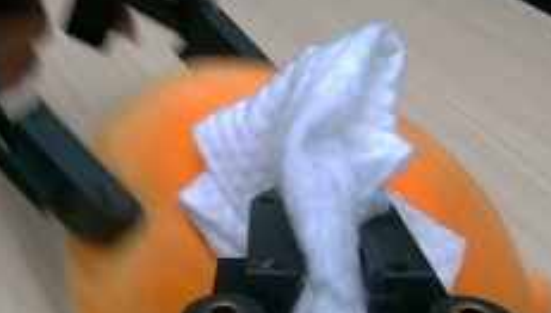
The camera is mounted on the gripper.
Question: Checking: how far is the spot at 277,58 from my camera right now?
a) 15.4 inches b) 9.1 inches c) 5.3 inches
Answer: a) 15.4 inches

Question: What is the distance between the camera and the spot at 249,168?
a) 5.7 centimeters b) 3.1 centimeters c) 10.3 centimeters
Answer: c) 10.3 centimeters

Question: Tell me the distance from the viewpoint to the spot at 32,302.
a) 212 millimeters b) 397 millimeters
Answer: a) 212 millimeters

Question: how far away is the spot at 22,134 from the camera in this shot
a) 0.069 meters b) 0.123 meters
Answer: b) 0.123 meters

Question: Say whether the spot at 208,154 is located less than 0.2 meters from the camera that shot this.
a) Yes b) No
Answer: a) Yes

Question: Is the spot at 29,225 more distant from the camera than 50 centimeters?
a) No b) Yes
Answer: a) No

